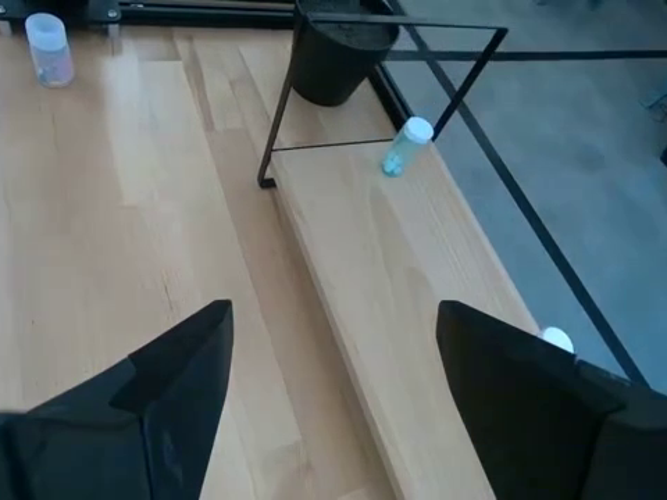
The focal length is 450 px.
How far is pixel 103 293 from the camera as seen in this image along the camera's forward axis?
353 millimetres

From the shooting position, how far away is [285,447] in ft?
1.15

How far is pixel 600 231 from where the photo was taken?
204.6 cm

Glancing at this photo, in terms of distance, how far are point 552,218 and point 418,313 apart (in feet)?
5.88

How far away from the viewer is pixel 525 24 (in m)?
2.71

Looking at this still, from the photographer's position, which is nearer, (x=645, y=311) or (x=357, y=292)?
(x=357, y=292)

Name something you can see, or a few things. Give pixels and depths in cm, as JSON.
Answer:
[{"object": "pale green bottle", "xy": [406, 146], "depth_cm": 43.0}]

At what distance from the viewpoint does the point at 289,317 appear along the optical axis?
1.319 ft

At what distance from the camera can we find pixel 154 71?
485mm

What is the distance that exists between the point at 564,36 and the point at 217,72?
293.5 centimetres

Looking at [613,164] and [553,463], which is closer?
[553,463]

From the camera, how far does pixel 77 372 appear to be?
0.32m

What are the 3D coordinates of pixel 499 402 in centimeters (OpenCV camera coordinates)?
(2.9, 2.7, 8.3)

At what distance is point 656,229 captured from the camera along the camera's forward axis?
2189mm

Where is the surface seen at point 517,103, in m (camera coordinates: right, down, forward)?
(0.894, -0.718, 2.284)

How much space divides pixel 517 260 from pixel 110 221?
164.7 cm

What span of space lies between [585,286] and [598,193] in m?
0.57

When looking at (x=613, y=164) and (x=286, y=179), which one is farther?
(x=613, y=164)
